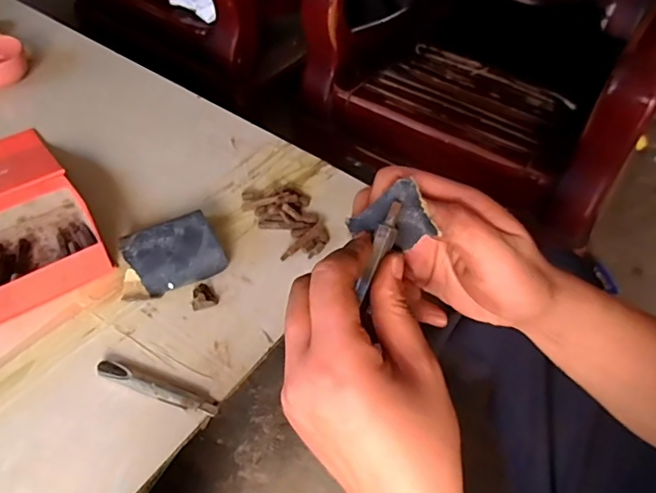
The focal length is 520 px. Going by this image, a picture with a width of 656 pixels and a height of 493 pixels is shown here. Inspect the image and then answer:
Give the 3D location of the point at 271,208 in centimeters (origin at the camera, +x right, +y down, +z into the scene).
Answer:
(-7.7, -5.1, 70.8)

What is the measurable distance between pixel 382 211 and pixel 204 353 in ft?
1.225

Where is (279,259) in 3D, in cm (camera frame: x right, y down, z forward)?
(-6.3, 1.7, 66.5)

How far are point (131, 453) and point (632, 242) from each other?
1.231 metres

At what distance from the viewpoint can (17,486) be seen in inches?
18.85

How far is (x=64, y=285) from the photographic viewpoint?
603 mm

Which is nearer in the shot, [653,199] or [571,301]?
[571,301]

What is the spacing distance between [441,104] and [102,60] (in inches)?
26.89

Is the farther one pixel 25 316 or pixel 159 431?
pixel 25 316

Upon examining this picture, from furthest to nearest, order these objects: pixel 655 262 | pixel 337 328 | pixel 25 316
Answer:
pixel 655 262 > pixel 25 316 > pixel 337 328

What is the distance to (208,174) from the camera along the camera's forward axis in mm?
761

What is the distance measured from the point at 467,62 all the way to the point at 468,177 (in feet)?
1.107

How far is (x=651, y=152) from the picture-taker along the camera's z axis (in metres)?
1.494

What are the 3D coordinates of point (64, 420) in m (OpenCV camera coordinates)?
(-0.270, 0.178, 0.518)

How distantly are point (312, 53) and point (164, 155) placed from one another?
0.541 metres

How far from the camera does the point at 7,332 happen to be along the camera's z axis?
0.571 metres

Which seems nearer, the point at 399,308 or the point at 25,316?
the point at 399,308

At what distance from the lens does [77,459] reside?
1.640ft

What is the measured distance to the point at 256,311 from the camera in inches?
24.30

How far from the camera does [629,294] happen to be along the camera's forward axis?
123.5cm

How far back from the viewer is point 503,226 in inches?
11.05

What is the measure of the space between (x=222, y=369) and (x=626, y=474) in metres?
0.415

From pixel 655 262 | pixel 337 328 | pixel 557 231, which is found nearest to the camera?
pixel 337 328
